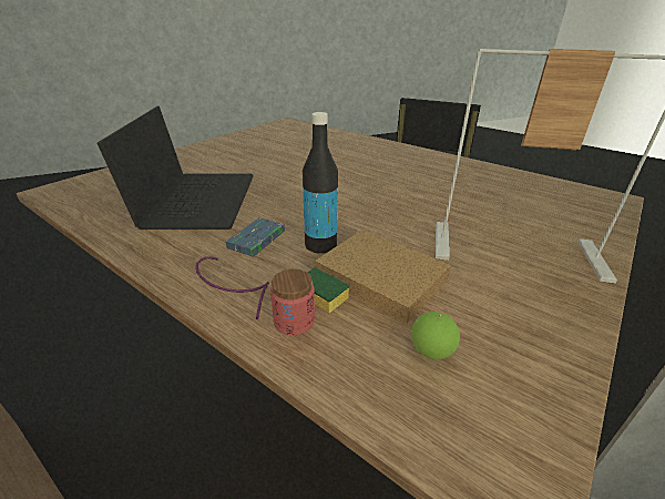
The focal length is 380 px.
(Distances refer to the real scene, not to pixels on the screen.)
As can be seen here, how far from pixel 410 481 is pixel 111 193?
1.101m

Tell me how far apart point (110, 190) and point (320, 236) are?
728 millimetres

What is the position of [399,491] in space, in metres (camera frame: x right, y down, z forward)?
(0.211, 0.762, 1.184)

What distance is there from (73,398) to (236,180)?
1085mm

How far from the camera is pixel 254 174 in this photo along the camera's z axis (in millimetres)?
1256

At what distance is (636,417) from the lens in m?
0.948

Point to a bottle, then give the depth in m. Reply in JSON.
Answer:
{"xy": [320, 191], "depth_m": 0.781}

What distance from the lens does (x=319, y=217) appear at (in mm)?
816

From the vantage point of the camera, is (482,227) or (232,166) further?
(232,166)

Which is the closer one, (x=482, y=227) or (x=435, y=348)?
(x=435, y=348)

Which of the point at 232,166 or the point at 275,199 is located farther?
the point at 232,166

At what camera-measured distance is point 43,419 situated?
138.0 cm

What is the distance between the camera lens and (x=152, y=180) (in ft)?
3.382

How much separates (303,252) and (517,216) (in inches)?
23.58

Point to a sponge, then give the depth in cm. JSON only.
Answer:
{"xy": [328, 289], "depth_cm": 70.6}

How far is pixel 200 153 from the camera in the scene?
142.3 centimetres

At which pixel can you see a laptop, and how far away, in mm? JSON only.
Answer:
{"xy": [164, 182], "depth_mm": 1099}

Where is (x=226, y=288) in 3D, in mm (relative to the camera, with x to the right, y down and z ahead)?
(-210, 78, 748)

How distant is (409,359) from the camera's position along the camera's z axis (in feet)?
2.002

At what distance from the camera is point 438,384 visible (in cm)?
57.1
